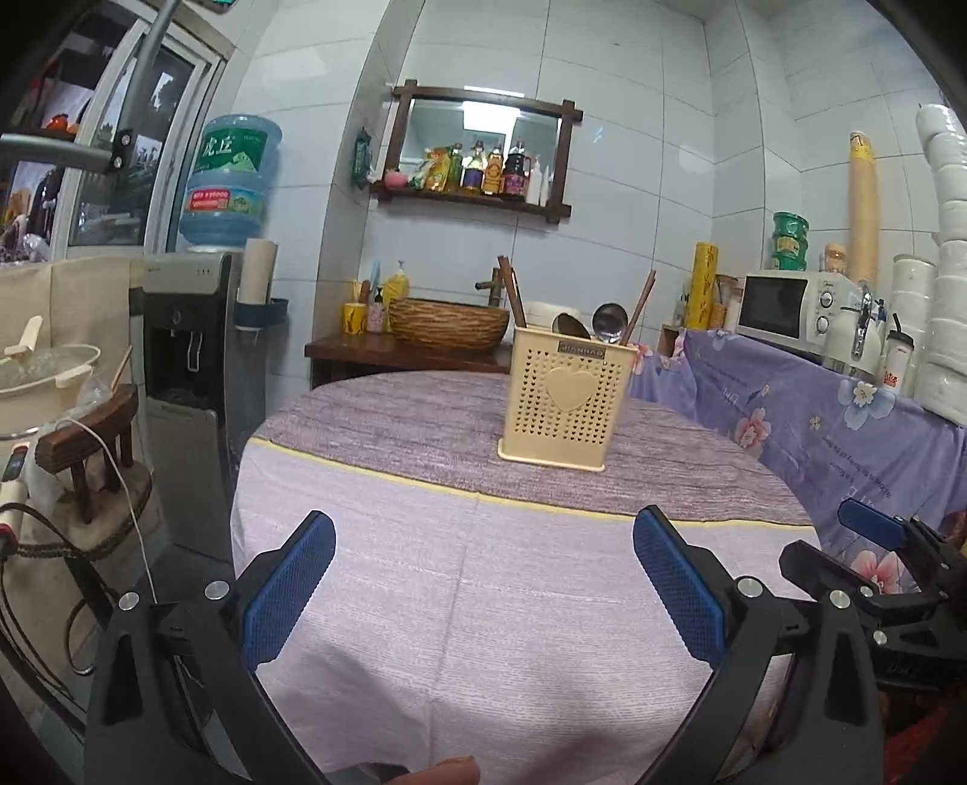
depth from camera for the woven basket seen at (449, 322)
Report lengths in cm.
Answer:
99.8 cm
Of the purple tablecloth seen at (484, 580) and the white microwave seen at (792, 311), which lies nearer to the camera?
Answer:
the purple tablecloth
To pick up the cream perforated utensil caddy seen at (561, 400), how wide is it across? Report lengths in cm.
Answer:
13.0 cm
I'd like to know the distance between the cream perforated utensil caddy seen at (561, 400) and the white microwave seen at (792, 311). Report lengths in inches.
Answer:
37.8 in
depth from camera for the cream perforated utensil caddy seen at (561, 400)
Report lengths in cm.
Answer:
40.9 cm
